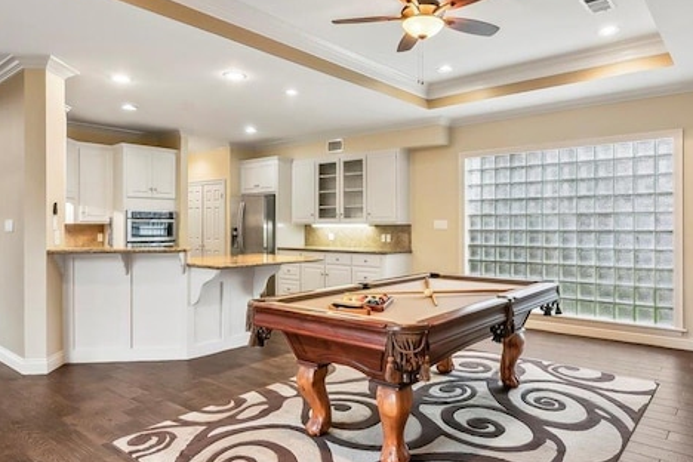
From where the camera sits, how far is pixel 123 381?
4.00 m

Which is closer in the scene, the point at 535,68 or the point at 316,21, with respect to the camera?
the point at 316,21

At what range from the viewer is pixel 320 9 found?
3.62m

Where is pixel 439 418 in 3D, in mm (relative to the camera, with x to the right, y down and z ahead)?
(598, 1201, 3120)

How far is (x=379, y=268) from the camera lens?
6.58 meters

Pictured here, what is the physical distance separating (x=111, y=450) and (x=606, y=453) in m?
2.72

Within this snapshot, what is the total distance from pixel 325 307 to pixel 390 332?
732mm

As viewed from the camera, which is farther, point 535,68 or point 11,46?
point 535,68

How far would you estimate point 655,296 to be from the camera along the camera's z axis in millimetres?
4937

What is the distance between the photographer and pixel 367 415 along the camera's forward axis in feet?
10.5

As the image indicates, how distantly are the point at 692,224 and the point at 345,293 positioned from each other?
3.70 metres

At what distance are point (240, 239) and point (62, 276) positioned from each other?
13.0 feet

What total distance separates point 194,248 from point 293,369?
5310 millimetres

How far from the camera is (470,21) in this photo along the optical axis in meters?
3.02

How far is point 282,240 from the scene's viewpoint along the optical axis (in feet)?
27.1

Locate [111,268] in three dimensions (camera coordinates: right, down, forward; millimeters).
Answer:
(-2132, 342, 4533)

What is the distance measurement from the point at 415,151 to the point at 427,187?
21.7 inches

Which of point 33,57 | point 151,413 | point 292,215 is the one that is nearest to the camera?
point 151,413

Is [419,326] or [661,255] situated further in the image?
[661,255]

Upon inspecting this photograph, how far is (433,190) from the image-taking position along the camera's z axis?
664cm

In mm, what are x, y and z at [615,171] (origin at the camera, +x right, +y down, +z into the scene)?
(2928, -653, 5187)

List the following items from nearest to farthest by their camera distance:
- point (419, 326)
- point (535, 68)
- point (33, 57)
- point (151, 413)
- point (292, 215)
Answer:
point (419, 326)
point (151, 413)
point (33, 57)
point (535, 68)
point (292, 215)

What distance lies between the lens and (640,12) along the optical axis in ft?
11.9
